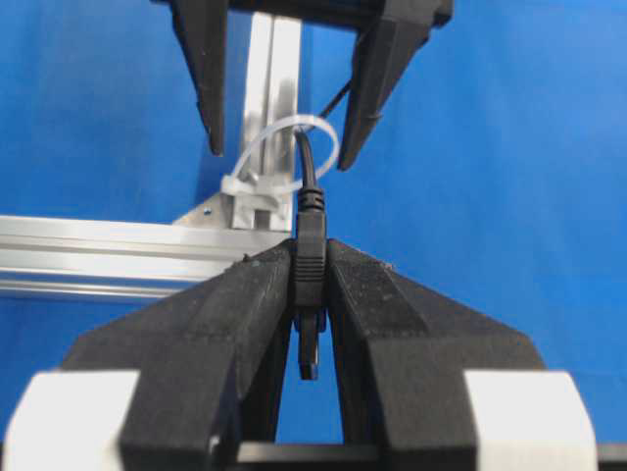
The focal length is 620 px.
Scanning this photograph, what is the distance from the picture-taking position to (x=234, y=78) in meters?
0.386

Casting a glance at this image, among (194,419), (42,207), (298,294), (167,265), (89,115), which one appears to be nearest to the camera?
(194,419)

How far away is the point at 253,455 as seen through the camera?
0.069 m

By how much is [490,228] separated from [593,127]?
11.3 centimetres

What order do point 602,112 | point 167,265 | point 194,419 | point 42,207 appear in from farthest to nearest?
point 602,112 → point 42,207 → point 167,265 → point 194,419

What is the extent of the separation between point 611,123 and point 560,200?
8.0cm

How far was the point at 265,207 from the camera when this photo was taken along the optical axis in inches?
11.88

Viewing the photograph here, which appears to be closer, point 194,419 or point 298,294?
point 194,419

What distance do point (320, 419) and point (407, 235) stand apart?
0.362 ft

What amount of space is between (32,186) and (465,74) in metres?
0.273

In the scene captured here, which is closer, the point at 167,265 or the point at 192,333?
the point at 192,333

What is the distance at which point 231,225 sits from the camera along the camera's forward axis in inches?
11.77

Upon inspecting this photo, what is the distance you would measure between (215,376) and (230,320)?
0.055ft

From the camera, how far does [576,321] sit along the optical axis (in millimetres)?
318

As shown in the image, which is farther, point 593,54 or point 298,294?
point 593,54

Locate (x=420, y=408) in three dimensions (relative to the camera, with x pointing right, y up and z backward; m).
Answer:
(0.012, -0.018, -0.064)

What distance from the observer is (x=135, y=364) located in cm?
7.1

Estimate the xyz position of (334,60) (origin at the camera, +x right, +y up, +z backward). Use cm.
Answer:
(2.1, 11.0, -40.1)

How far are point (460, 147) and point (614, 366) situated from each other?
0.481 ft

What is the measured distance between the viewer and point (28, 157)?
0.341 m

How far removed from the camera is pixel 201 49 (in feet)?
0.724

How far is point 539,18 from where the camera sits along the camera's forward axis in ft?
1.455

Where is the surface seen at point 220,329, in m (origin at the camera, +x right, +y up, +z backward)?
(-0.011, -0.013, -0.081)
